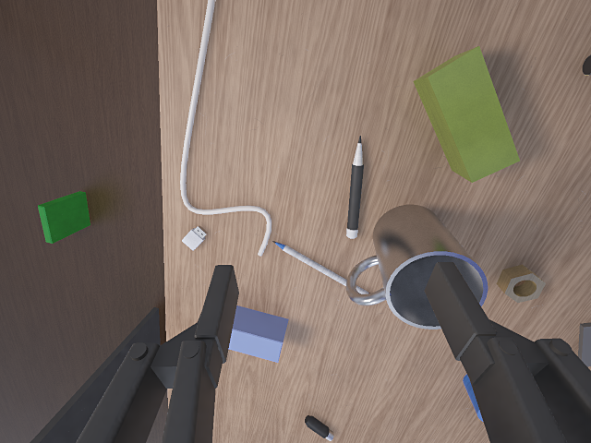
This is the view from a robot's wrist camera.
### Of the two, the marker at (355, 192) and the mug at (404, 245), which one is farther back?
the marker

### Please compute the straight-line distance between the pen at (317, 266) and the marker at (355, 192).
0.099 metres

### Estimate the camera's range to the spot at pixel (73, 182).
1.452 metres

### Less than 0.71 metres from the camera: is that where the nut at (524, 289) is?
yes

### From where the camera is, is the spot at pixel (28, 256) the more distant one compared to the spot at pixel (187, 183)?
yes

